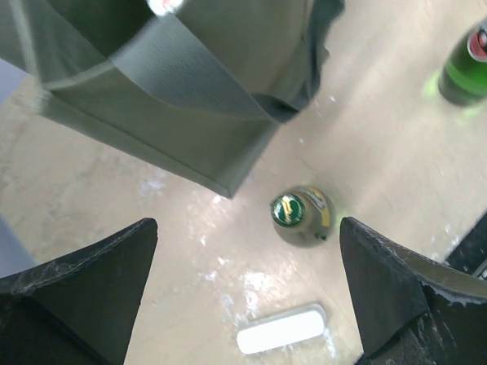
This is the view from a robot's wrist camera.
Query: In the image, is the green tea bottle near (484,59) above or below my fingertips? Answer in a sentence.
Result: In the image, the green tea bottle near (484,59) is above the fingertips.
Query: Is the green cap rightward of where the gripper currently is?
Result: Yes
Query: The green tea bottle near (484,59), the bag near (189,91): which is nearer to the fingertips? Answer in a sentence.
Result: It would be the bag.
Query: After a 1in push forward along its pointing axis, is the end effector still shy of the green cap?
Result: Yes
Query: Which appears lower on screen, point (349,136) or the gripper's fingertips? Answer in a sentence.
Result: In the photo, the gripper's fingertips appear lower than point (349,136).
